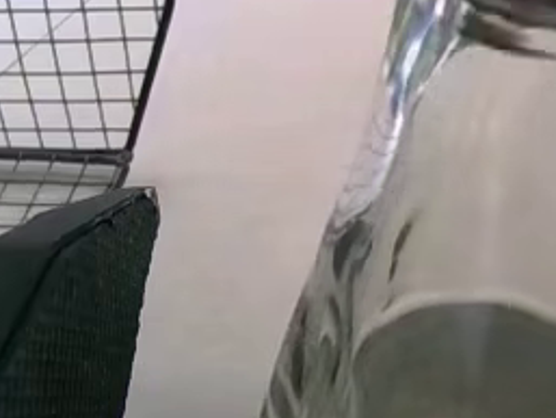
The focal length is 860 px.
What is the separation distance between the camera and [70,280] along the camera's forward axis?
3.05 inches

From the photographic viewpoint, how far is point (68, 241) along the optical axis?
0.262 ft

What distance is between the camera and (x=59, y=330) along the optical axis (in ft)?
0.243

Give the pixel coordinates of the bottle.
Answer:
[544, 286]

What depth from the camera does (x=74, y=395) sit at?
7.7 centimetres
